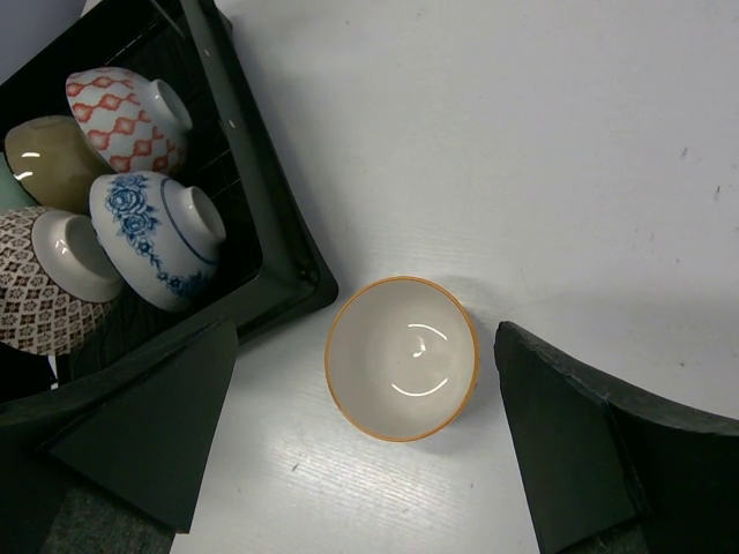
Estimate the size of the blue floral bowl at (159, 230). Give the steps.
True size ≈ 10.3 cm
Edge pixels: (104, 177), (208, 280)
Size in pixels = √((208 − 104)² + (280 − 177)²) = 146 px
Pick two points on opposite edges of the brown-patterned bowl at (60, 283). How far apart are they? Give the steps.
True size ≈ 10.5 cm
Edge pixels: (61, 211), (61, 354)
Size in pixels = 354 − 211 = 143 px
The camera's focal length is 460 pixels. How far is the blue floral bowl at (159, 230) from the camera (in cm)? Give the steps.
Depth = focal length × true size / size in pixels = 460 × 10.3 / 146 = 32.5 cm
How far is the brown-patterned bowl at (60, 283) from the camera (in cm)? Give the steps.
Depth = focal length × true size / size in pixels = 460 × 10.5 / 143 = 33.8 cm
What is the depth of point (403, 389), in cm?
35.9
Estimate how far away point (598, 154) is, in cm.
34.9
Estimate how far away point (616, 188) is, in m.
0.337
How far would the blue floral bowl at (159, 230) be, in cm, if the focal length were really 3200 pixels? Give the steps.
Depth = focal length × true size / size in pixels = 3200 × 10.3 / 146 = 225.8 cm
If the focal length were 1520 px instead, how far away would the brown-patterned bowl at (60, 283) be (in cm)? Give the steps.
Depth = focal length × true size / size in pixels = 1520 × 10.5 / 143 = 111.6 cm
